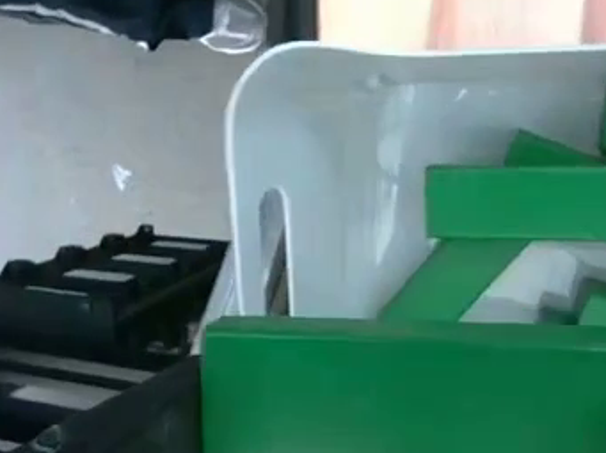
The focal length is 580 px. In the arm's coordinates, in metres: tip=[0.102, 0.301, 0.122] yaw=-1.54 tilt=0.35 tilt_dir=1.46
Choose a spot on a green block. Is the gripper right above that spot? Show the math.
Green block: at (423, 397)
Going straight down, the gripper lands at: (429, 383)
Offset right in the image ≈ 0.003 m
Offset up in the image ≈ 0.005 m (measured in the arm's xy plane; from this camera angle, the point appears below the landing spot)
Image right, in the arm's axes = (cos(yaw), sin(yaw)) = (cos(-1.54), sin(-1.54)) = (0.031, -1.000)
Image up, in the arm's axes = (-sin(yaw), cos(yaw)) = (1.000, 0.031)
Move = offset right * image right + offset up * image up = 0.003 * (0.031, -1.000) + 0.005 * (1.000, 0.031) = (0.005, -0.003) m
Target = tip + move = (0.102, 0.301) + (0.005, -0.003) = (0.107, 0.298) m
Length of the move = sqrt(0.005^2 + (-0.003)^2) = 0.006 m
Lined up (within 0.02 m)? 0.006 < 0.02, so yes
